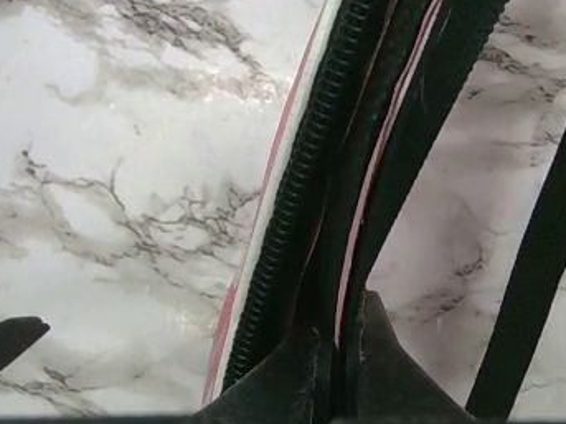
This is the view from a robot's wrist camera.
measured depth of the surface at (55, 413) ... 38 cm
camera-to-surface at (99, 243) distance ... 36 cm
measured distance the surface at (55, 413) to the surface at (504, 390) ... 25 cm
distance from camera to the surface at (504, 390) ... 29 cm
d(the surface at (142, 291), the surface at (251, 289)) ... 25 cm
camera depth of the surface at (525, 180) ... 30 cm
